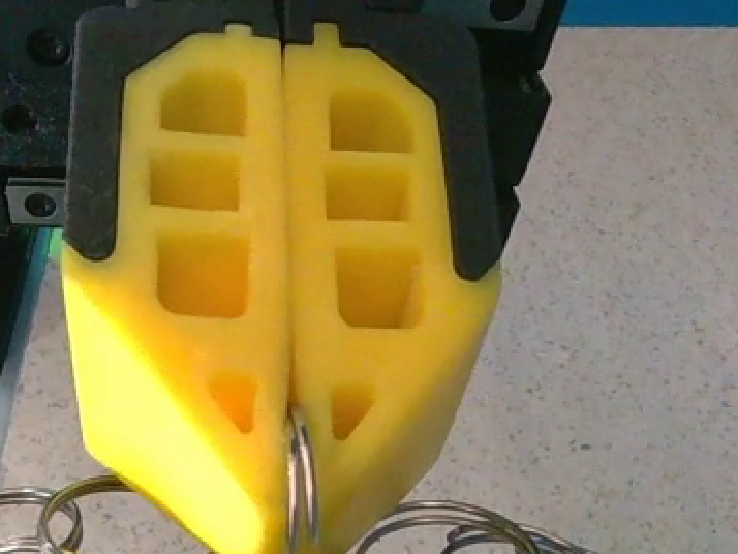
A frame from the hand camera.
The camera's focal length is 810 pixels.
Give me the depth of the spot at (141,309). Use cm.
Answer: Looks like 8.4 cm.
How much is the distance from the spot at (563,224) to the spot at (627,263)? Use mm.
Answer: Approximately 47 mm.
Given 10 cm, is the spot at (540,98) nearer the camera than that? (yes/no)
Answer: No.
